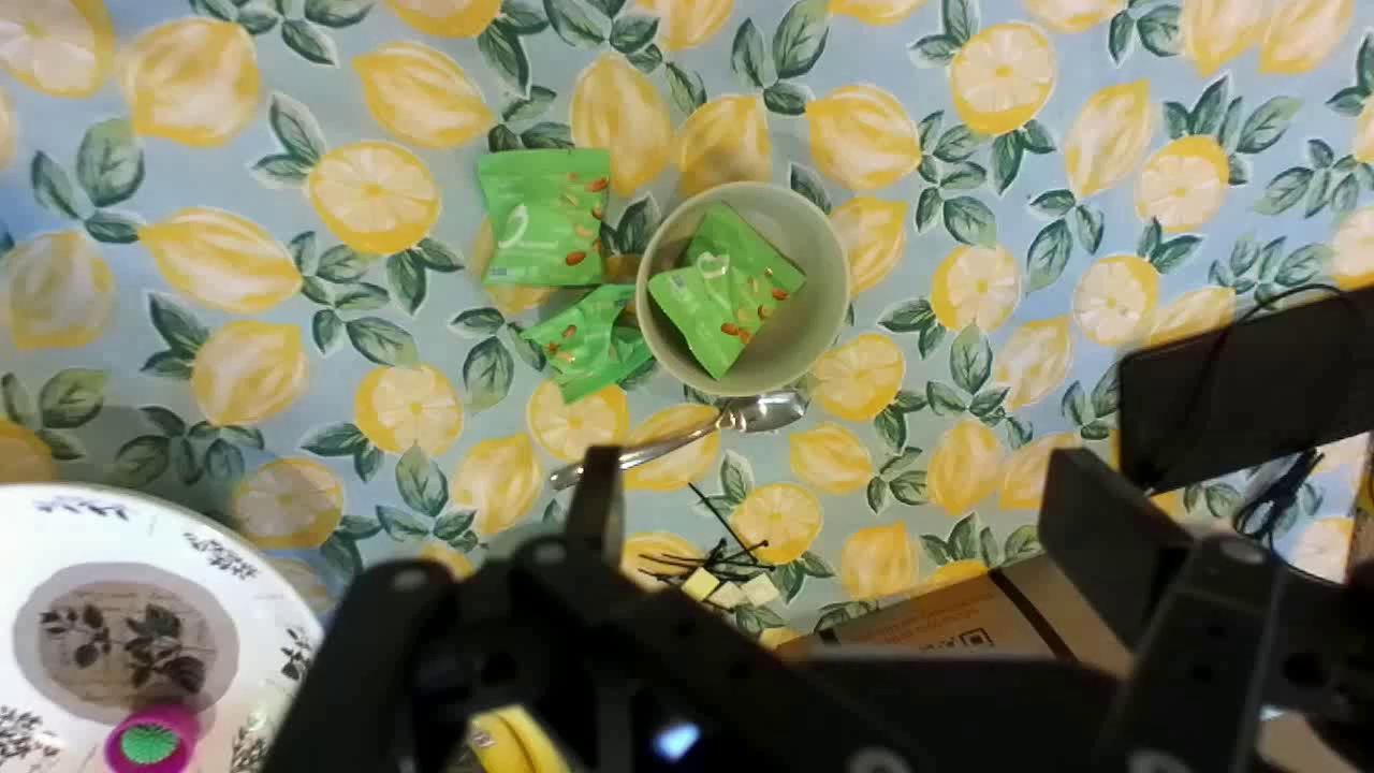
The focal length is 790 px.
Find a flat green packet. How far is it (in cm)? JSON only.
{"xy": [542, 219], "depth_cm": 52.5}
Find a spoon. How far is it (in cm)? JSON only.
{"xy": [672, 437], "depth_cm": 62.0}
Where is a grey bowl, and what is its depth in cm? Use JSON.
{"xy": [822, 312], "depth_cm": 55.7}
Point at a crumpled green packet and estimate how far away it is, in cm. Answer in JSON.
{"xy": [590, 340], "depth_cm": 54.9}
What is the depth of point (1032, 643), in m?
0.640
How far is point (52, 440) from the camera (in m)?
0.543
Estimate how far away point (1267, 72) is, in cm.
59.3
